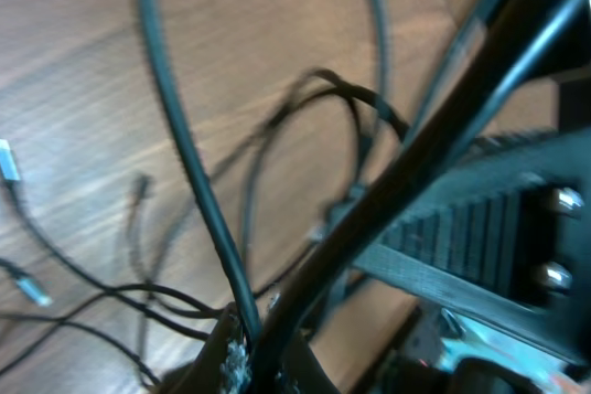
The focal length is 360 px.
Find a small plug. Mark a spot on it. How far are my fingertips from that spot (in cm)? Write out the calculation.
Where the fingertips would meet: pixel (260, 322), depth ≈ 9.5 cm
Small plug: pixel (27, 284), depth ≈ 28.2 cm
Ahead = object depth - fingertip depth = 28.2 - 9.5 = 18.7 cm
Right of the fingertips ≈ -18.8 cm
Down from the fingertips ≈ 3.6 cm
Total distance = √(ahead² + right² + down²) = √(18.7² + (-18.8)² + 3.6²) = 26.8 cm
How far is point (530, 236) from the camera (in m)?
0.101
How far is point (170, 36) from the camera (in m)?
0.375
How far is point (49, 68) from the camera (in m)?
0.310
